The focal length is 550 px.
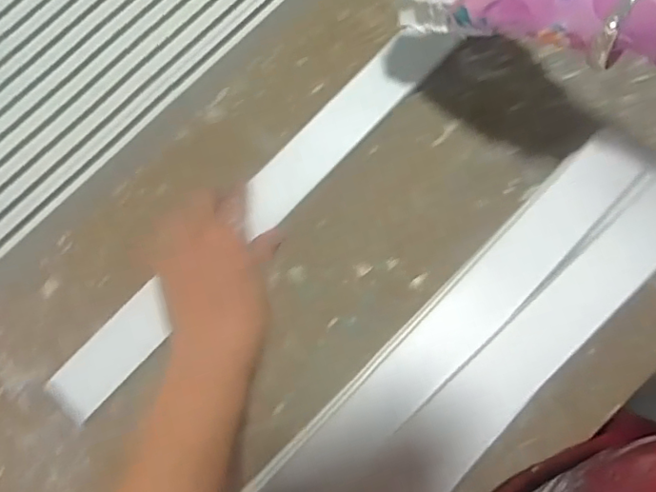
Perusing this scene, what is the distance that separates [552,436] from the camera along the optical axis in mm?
403

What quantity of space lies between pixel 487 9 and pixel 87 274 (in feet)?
1.135

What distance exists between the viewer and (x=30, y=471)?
1.365 ft

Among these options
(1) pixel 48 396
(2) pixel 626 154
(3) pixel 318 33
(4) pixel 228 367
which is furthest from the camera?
(3) pixel 318 33

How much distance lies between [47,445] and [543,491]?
0.346m

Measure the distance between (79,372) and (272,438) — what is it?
0.149m

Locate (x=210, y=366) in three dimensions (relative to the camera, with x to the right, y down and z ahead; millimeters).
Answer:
(-68, 71, 327)

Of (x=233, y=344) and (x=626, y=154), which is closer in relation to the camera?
(x=233, y=344)

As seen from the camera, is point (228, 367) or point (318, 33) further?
point (318, 33)

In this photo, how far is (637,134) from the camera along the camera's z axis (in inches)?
17.83

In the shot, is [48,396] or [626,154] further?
[48,396]

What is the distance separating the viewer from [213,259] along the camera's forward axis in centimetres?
34.8

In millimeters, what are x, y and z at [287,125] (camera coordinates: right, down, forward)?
(-34, -100, 452)

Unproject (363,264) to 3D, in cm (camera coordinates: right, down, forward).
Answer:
(2.8, 1.4, 43.0)

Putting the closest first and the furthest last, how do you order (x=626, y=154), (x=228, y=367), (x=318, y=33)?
(x=228, y=367), (x=626, y=154), (x=318, y=33)

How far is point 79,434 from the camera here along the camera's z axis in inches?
16.33

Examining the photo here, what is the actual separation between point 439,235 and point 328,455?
18.7 cm

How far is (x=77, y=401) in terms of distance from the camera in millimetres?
411

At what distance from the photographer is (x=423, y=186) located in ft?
1.436

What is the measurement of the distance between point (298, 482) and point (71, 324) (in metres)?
0.220

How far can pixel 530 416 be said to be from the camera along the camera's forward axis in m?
0.405

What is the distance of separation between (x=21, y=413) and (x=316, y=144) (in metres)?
0.300

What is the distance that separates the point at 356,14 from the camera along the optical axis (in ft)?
1.557
